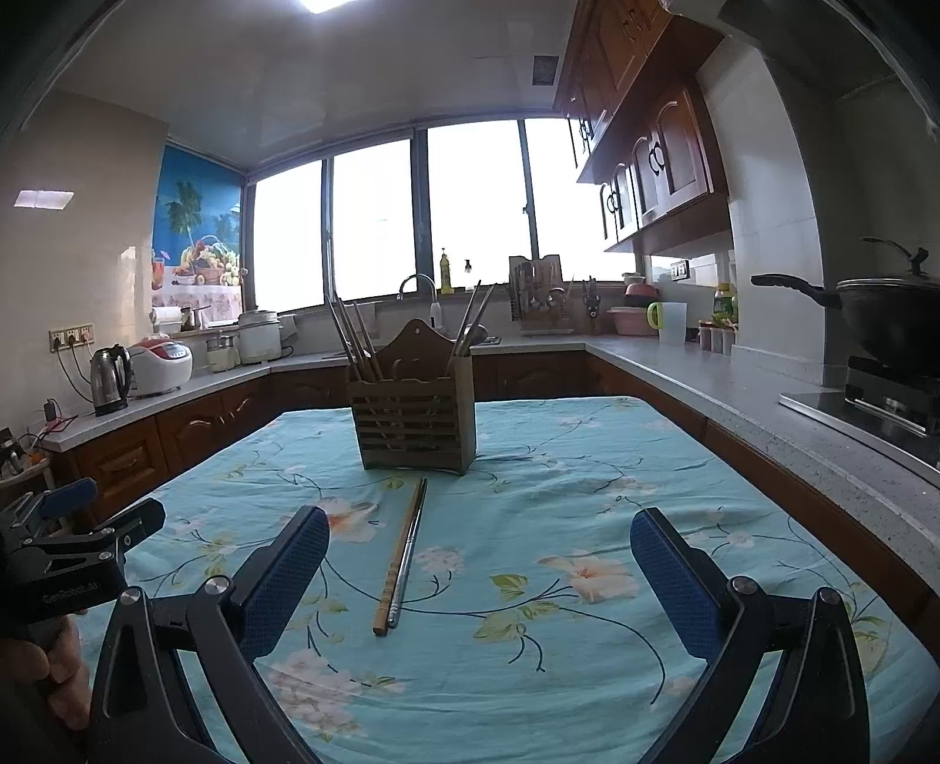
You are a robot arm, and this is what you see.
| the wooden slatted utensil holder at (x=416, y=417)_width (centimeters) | 15.6 |
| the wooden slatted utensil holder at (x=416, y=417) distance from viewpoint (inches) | 16.6 |
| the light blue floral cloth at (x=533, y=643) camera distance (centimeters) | 17.7 |
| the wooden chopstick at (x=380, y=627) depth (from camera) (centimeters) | 19.0 |
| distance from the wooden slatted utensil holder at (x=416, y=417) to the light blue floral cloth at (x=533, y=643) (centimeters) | 29.4 |
